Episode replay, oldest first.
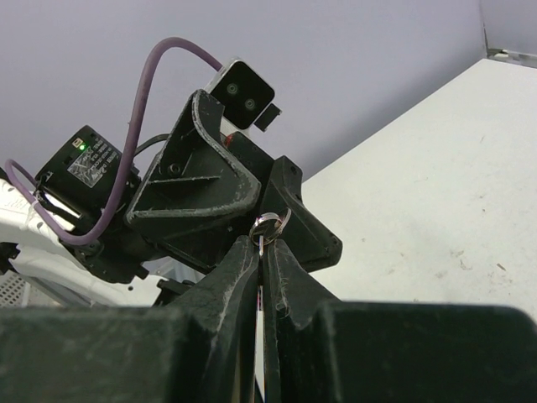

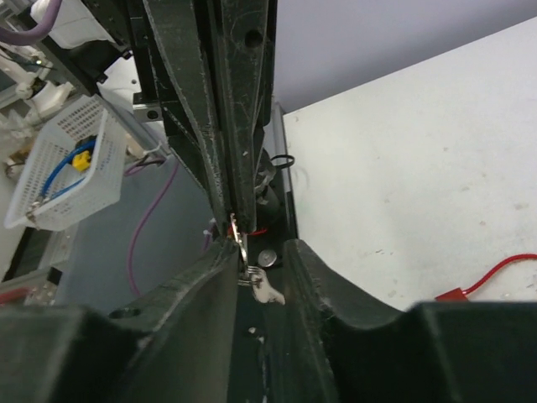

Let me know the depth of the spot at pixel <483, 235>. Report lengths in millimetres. 447
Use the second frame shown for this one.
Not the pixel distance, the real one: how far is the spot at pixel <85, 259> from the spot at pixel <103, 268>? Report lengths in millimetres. 70
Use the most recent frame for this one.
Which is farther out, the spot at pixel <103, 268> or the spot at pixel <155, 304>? spot at pixel <103, 268>
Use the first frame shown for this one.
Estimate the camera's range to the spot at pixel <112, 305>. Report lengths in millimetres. 475
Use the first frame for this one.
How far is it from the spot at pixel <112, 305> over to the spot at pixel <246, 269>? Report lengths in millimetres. 433
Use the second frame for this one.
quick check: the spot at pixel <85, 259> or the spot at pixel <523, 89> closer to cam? spot at pixel <523, 89>
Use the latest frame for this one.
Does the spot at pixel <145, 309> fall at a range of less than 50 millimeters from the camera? No.
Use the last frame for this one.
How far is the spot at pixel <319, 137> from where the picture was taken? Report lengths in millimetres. 677
